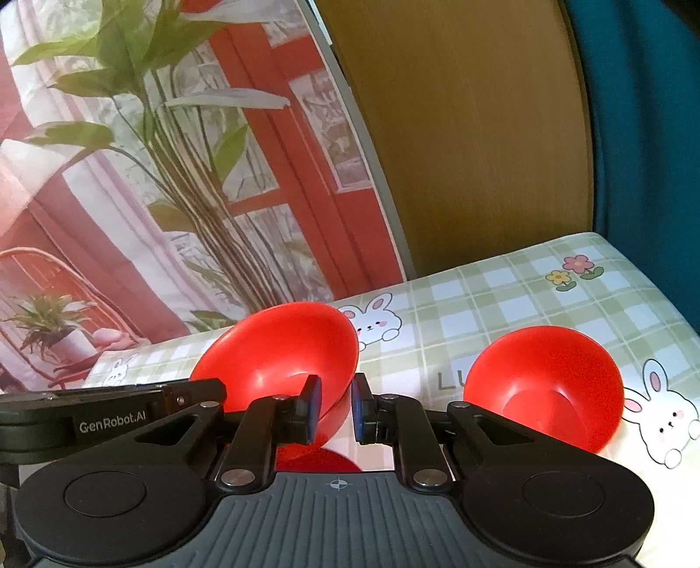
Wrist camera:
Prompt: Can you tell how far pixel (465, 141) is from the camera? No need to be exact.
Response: 36 cm

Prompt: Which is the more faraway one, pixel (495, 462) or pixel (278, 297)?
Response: Pixel (278, 297)

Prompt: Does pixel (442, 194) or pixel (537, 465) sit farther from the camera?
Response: Pixel (442, 194)

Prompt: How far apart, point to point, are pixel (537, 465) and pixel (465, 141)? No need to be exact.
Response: 41 cm

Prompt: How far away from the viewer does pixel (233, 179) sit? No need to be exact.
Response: 37 cm

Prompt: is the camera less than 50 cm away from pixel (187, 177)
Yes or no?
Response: Yes

